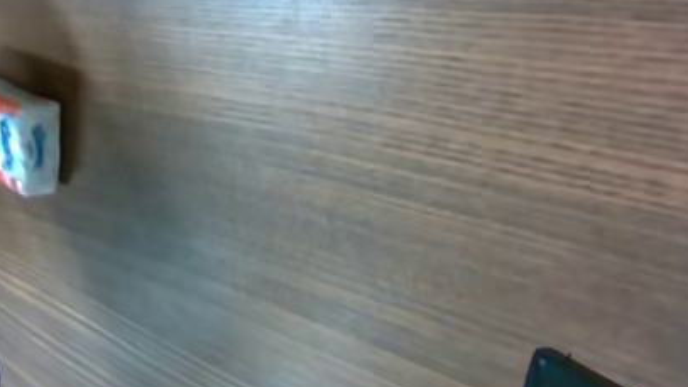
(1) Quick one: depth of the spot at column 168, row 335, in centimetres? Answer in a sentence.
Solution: Relative to the camera, the spot at column 168, row 335 sits at a depth of 28.4 cm.
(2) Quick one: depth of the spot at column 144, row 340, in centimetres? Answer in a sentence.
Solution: Relative to the camera, the spot at column 144, row 340 sits at a depth of 29.3 cm.
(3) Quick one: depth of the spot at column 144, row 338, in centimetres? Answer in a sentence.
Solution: Relative to the camera, the spot at column 144, row 338 sits at a depth of 29.3 cm.
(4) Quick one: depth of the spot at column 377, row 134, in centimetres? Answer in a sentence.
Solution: Relative to the camera, the spot at column 377, row 134 sits at a depth of 20.6 cm.
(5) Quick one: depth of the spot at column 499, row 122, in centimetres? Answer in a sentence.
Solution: Relative to the camera, the spot at column 499, row 122 sits at a depth of 18.8 cm.
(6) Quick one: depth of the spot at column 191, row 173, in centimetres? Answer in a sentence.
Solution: Relative to the camera, the spot at column 191, row 173 sits at a depth of 25.1 cm.
